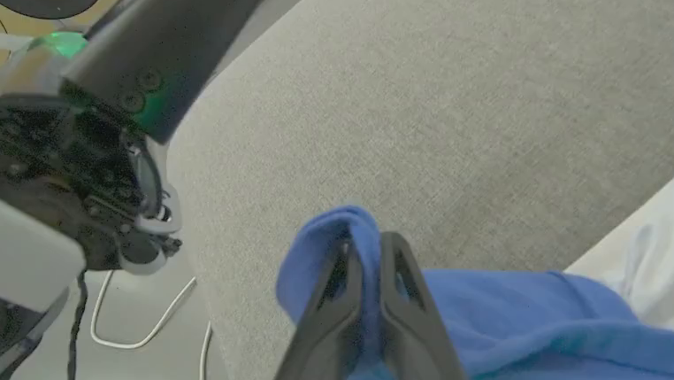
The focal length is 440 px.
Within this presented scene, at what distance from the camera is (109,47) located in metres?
0.110

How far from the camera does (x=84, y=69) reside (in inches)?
4.29

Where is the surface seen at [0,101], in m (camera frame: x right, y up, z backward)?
(-0.080, 0.021, -0.108)

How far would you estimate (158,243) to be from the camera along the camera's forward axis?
0.128 metres

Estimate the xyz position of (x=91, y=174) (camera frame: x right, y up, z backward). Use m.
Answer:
(-0.063, 0.004, -0.116)

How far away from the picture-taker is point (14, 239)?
10.0 centimetres

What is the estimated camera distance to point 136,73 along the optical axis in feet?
0.370

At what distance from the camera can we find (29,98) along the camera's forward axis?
0.107 metres

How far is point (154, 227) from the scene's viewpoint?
127 millimetres

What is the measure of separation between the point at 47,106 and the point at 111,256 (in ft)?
0.135

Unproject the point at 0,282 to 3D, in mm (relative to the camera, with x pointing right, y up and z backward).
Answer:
(-76, -21, -103)

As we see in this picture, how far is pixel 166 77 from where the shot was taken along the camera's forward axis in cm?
11.6

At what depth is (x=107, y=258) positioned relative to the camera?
12.2 cm
